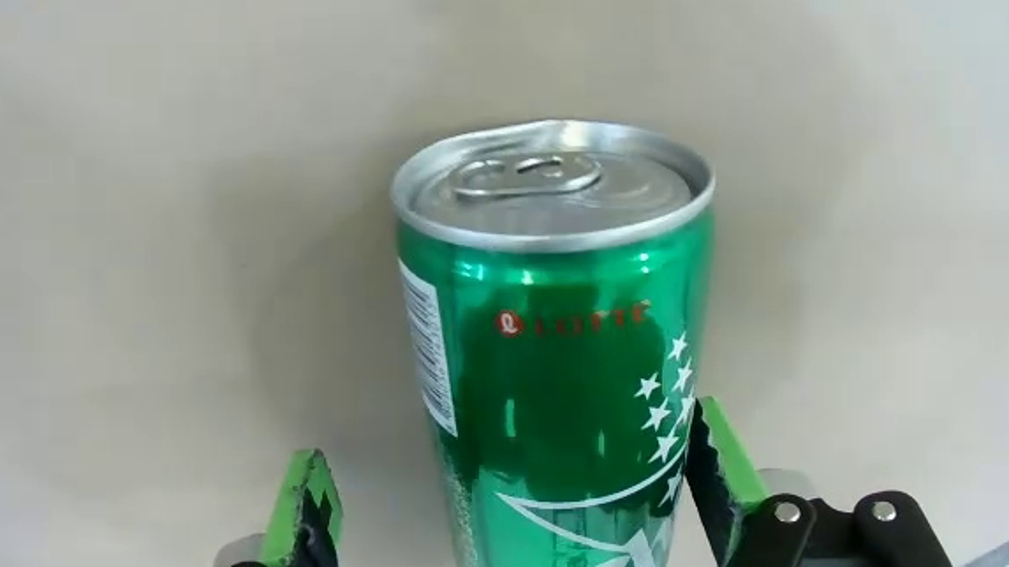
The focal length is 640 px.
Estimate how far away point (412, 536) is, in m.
0.187
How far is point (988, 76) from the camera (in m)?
0.133
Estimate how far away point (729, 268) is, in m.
0.153
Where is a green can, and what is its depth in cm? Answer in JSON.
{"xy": [555, 236], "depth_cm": 8.9}
